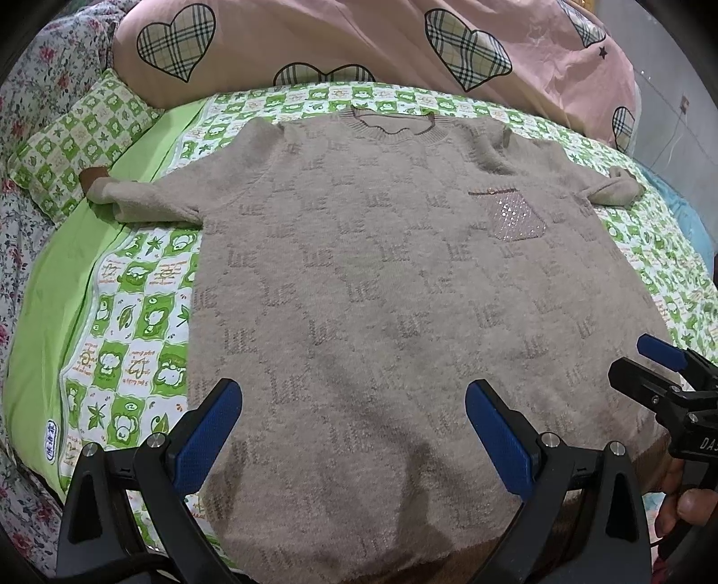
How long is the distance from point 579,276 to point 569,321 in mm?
69

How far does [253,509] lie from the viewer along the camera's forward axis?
124 mm

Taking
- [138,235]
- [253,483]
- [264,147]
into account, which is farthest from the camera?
[264,147]

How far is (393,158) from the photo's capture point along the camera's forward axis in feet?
1.040

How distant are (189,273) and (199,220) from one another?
68 mm

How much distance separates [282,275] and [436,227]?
0.152 m

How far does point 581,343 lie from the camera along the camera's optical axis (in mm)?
183

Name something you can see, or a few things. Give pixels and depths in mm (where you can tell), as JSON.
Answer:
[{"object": "green checked sheet", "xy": [135, 315], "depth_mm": 194}, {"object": "sweater", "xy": [404, 315], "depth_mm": 201}, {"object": "green checked pillow", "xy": [76, 148]}, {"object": "pink heart-print duvet", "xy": [359, 45]}]

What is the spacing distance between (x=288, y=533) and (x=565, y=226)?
1.341 feet

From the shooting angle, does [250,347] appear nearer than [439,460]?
No

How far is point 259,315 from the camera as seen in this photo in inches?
7.79

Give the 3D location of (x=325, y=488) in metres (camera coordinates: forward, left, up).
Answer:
(0.135, 0.017, -0.110)

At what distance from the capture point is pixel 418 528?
0.400 feet

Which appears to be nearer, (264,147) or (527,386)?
(527,386)

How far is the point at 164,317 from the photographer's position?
19.5 cm

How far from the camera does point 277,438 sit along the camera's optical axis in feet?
0.494

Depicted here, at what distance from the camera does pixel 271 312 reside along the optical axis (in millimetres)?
199

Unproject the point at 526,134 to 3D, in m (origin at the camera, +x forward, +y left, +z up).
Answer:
(0.376, -0.325, 0.312)
